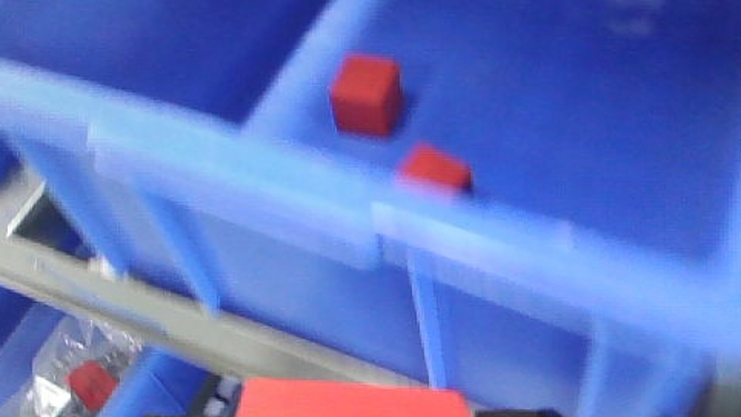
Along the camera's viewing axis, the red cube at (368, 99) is 47 centimetres out.
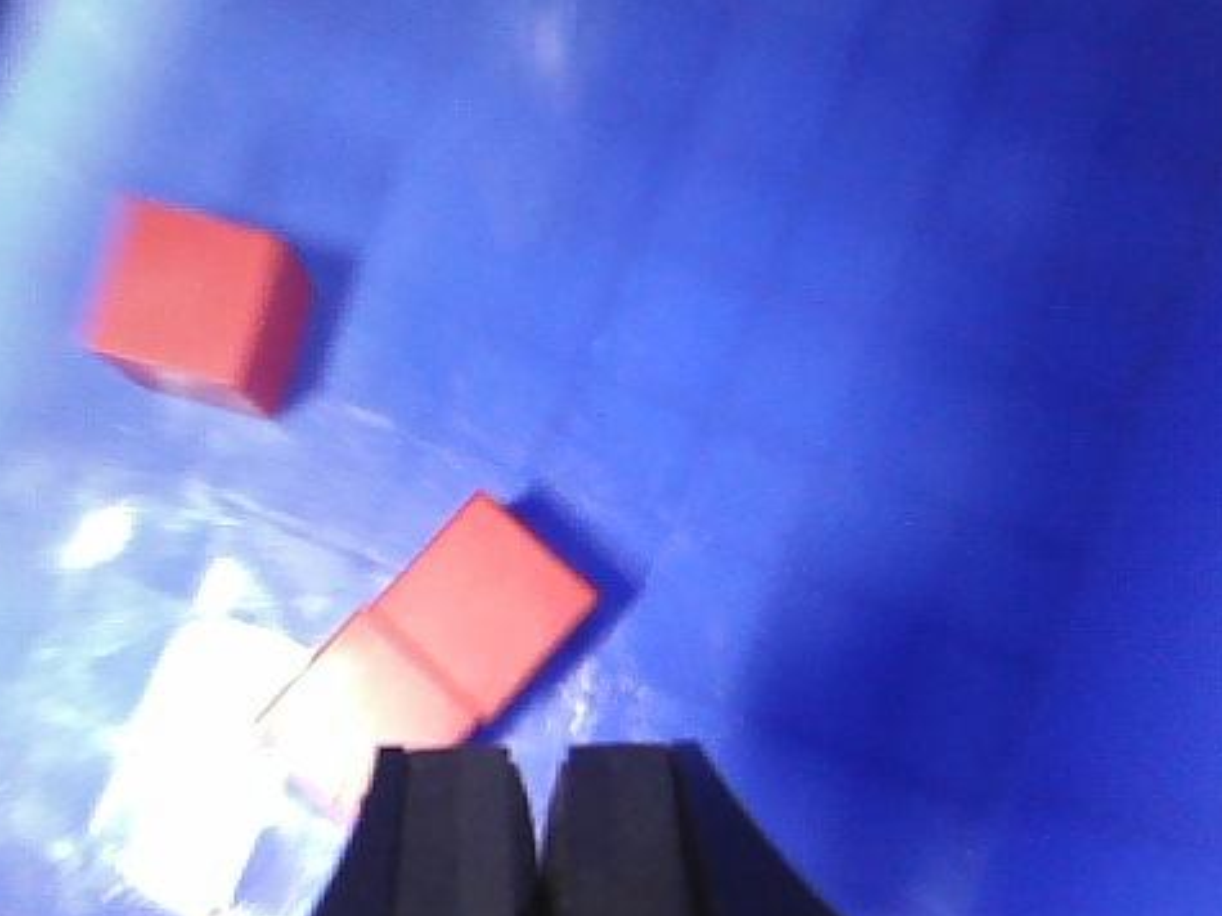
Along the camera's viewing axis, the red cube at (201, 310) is 30 centimetres out.
